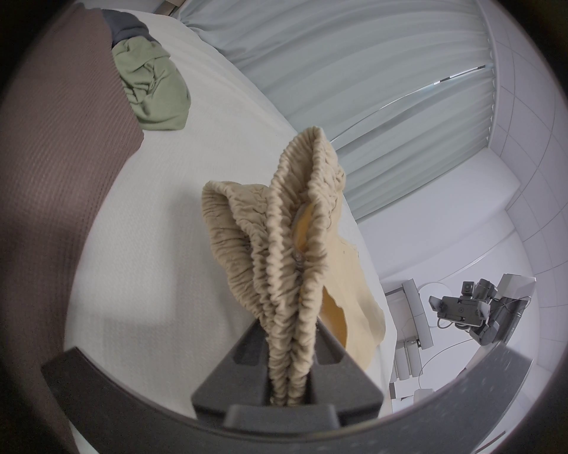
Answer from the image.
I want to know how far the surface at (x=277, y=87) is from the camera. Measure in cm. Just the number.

78.0

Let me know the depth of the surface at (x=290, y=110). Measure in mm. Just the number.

926

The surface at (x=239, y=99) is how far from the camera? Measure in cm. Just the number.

30.1

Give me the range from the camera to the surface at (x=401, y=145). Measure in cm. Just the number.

115.7

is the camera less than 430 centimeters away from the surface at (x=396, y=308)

Yes.

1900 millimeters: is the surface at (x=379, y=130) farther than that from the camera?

No.

